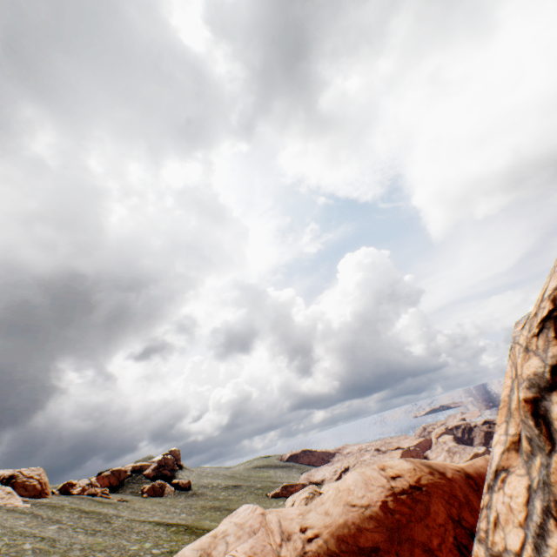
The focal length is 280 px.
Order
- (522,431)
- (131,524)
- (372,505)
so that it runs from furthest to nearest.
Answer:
(131,524), (372,505), (522,431)

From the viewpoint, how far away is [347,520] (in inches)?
516

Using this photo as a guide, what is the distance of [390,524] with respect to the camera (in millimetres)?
12430

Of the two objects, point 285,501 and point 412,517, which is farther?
point 285,501

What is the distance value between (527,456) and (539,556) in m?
2.17

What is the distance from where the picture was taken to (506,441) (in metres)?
8.80

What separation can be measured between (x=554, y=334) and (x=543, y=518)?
4.47 meters

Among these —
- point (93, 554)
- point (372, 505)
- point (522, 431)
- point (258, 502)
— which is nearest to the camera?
point (522, 431)

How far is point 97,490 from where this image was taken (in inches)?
2525

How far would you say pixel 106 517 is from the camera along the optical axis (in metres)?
50.0

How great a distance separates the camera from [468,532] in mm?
12109

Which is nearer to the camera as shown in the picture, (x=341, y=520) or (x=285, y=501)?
(x=341, y=520)

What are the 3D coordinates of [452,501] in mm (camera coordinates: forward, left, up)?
(12859, -8017, -10308)

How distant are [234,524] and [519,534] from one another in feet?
46.1

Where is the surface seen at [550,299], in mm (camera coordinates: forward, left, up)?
(8031, -7843, -615)

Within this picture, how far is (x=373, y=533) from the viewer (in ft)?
40.3

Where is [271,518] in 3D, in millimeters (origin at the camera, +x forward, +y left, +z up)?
(15617, 415, -13445)

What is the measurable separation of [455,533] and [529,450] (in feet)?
25.3

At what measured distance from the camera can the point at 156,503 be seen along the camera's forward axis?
6731 cm

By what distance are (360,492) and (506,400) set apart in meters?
8.98

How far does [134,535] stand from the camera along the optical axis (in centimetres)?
4522

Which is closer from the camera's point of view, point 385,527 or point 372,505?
point 385,527

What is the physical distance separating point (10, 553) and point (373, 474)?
104ft
